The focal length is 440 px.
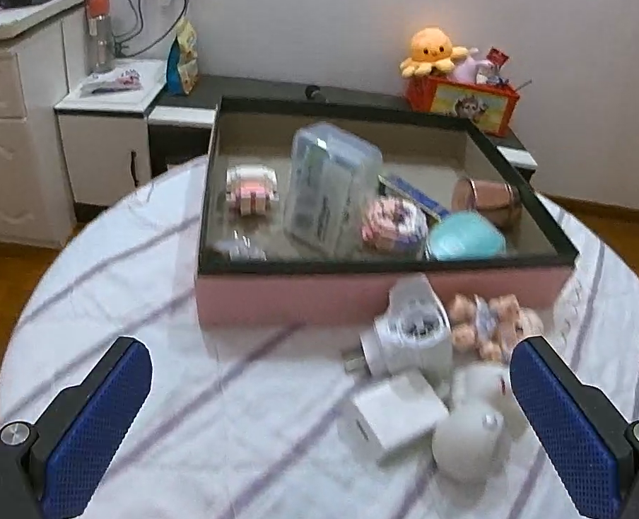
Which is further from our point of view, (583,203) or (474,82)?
(583,203)

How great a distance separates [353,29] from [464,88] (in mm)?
416

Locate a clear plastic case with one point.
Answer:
[331,189]

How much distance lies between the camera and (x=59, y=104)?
1.051 metres

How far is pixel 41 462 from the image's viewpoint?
0.061m

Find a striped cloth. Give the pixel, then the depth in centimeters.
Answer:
(268, 457), 22.1 centimeters

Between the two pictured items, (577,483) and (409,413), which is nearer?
(577,483)

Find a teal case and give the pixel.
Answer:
[464,235]

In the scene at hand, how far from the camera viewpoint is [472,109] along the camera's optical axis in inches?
49.79

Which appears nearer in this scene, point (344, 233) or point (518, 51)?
point (344, 233)

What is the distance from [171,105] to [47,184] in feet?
1.476

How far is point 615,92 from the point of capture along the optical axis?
1.412m

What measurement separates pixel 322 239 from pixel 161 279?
124 mm

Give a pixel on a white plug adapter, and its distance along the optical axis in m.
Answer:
(408, 333), 0.258 m

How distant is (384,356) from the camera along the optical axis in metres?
0.258

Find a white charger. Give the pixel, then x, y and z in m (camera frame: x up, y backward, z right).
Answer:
[397,416], at (-0.089, -0.230, 0.043)

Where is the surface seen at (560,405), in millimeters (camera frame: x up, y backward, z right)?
(-33, -81, 52)

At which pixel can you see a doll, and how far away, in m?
(486, 322), 0.275 m

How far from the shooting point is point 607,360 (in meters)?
0.292

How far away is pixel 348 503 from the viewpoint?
206mm

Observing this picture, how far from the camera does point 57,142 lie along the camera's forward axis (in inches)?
43.65

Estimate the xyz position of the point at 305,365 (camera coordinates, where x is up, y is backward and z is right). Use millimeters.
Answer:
(-67, -270, -9)

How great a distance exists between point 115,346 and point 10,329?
121.7 centimetres
